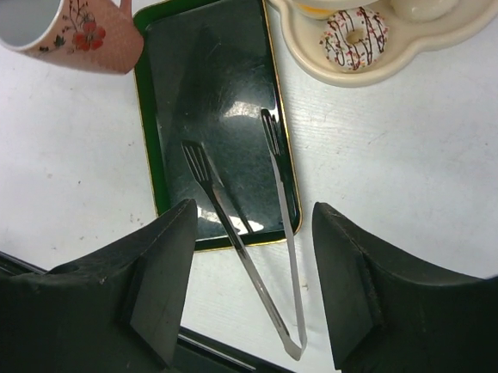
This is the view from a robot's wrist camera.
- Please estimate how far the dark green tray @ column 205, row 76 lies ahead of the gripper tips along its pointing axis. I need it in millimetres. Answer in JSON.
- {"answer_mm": 280}
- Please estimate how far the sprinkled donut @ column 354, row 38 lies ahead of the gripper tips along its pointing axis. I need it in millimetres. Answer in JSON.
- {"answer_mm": 254}
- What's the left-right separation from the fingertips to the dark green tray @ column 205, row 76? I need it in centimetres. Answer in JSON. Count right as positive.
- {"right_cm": -6.6}
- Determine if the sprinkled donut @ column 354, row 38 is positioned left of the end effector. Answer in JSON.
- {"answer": false}
